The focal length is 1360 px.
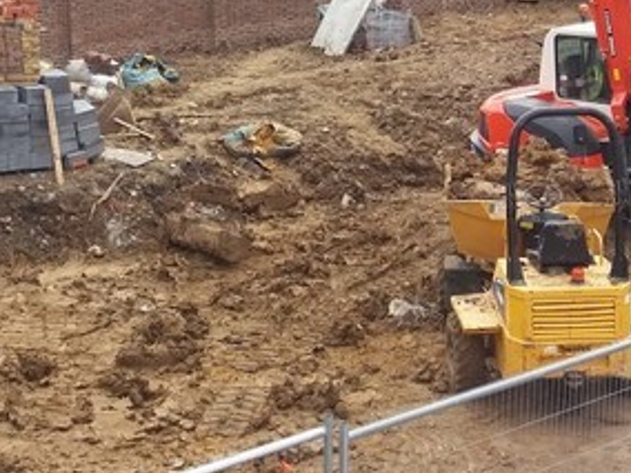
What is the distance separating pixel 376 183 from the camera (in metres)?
17.9

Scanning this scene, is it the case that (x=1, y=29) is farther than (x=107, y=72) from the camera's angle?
No

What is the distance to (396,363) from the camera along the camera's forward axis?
40.3 ft

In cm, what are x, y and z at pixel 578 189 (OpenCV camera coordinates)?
(258, -46, 1351)

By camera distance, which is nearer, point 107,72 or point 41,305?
point 41,305

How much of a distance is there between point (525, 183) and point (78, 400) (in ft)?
16.4

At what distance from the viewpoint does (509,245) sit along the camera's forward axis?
10143 mm

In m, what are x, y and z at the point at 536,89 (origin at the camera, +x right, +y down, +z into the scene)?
(2.41, -1.61, 14.96)

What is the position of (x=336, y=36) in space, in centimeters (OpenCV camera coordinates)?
(38, -359, 2431)

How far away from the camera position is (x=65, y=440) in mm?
10986

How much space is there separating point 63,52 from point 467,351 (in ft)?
40.3

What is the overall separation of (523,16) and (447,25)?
6.96 feet

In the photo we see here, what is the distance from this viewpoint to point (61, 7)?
21.2 m

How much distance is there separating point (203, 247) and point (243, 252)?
48 centimetres

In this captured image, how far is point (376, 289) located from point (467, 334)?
9.95 feet

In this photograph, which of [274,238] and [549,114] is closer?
[549,114]

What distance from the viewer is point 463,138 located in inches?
758

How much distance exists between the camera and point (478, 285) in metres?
12.2

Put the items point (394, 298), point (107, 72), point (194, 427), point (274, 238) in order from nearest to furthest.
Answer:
point (194, 427) → point (394, 298) → point (274, 238) → point (107, 72)

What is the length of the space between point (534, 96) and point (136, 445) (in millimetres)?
6169

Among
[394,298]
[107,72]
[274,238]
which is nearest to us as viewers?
[394,298]

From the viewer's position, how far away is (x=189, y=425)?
36.7 feet

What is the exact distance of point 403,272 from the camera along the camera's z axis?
14.3m
